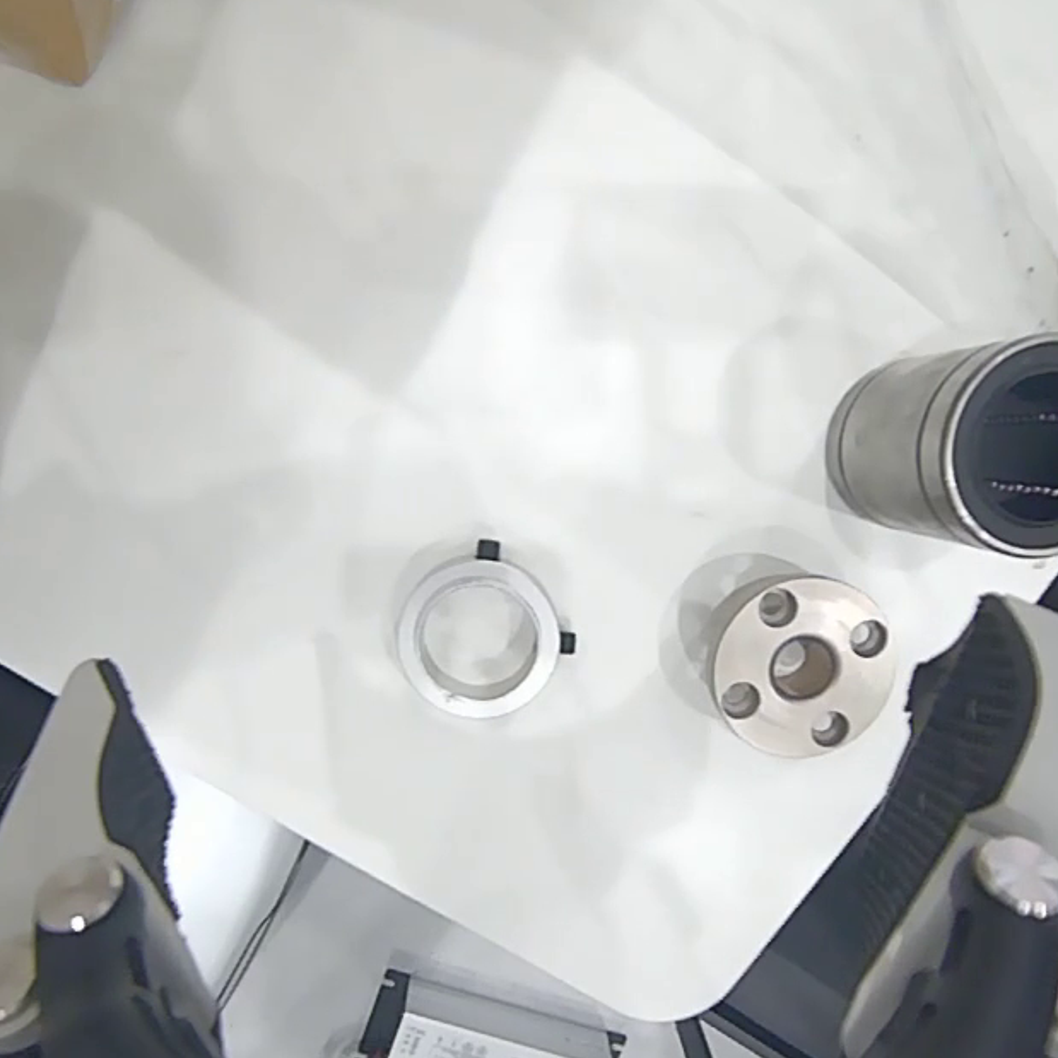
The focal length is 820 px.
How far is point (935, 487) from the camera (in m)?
0.190
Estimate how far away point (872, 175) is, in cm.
23.5
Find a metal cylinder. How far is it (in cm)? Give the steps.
Location: (911, 433)
Edges: (973, 346), (1001, 556)
Apparent size = √((1001 - 973)² + (556 - 346)²) = 212 px
Physical size ≈ 5.0 cm
Depth = focal length × physical size / apparent size = 820 × 5.0 / 212 = 19.3 cm
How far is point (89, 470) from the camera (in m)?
0.242
